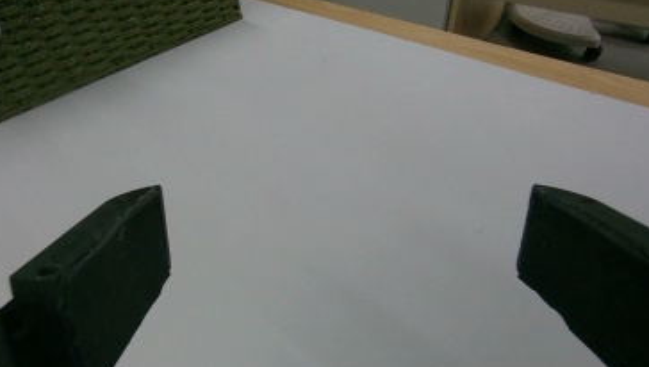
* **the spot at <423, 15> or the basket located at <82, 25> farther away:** the spot at <423, 15>
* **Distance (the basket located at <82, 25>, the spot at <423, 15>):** 137.9 cm
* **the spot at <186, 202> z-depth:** 28.0 cm
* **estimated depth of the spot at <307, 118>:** 35.3 cm
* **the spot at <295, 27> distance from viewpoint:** 50.2 cm
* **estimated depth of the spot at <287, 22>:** 51.6 cm
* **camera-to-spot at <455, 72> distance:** 40.4 cm
